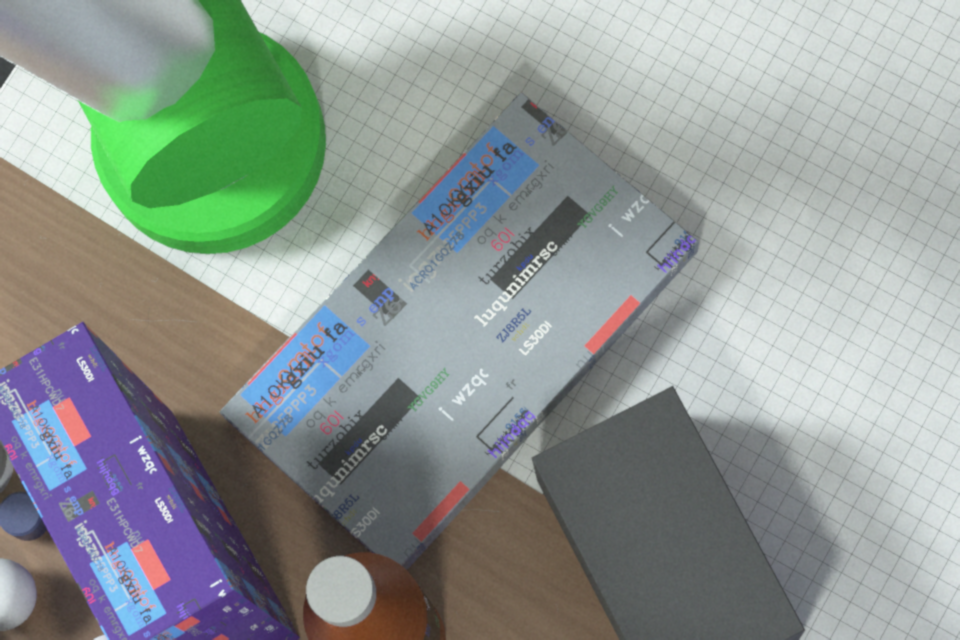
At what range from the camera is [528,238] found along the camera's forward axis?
1.28m

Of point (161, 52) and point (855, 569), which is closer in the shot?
point (161, 52)

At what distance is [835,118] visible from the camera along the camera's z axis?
1.31 meters

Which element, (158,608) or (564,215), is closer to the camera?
(158,608)

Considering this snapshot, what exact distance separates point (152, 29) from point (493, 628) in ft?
1.27

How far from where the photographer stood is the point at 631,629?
117.1cm

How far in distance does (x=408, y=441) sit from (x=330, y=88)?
0.22 metres

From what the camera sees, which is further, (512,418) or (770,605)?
(512,418)

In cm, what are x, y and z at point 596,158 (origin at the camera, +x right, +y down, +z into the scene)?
(6.6, -9.2, 128.7)

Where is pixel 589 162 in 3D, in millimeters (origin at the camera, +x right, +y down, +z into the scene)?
(62, -89, 1287)

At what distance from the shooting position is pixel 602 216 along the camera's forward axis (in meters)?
1.28

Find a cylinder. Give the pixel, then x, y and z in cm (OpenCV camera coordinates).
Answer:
(21,517), at (-25.5, 11.0, 126.2)

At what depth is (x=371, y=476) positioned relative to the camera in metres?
1.25

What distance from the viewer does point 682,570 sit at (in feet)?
3.86

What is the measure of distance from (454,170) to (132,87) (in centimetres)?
24.4

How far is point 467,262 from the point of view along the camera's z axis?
50.29 inches

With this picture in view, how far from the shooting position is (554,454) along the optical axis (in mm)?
1195

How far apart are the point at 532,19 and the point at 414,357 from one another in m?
0.22
